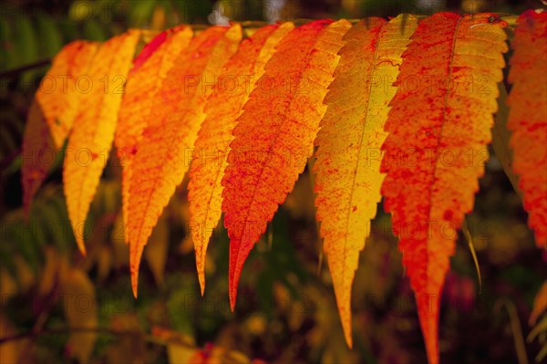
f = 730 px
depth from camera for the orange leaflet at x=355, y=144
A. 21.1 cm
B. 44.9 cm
A

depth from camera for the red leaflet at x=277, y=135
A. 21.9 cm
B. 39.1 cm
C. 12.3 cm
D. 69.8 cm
A

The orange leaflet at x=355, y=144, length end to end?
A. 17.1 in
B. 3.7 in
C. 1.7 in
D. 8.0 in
B

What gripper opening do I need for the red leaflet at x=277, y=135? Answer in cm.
2.3 cm

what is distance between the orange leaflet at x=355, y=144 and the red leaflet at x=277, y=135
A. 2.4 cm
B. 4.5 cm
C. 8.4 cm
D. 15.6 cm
A

